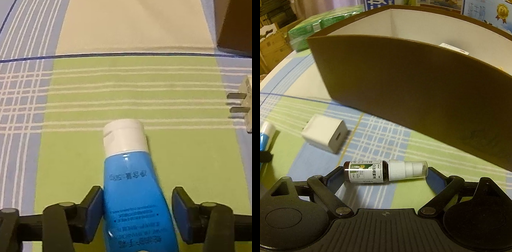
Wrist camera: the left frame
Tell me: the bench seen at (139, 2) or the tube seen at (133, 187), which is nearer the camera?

the tube

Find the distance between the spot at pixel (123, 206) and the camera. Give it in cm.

about 14 cm

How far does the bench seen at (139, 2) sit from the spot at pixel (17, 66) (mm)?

about 142 mm

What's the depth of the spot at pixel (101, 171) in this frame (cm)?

about 18 cm

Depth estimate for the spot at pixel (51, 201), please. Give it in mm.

about 170 mm

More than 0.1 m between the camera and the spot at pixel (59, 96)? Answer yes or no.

yes

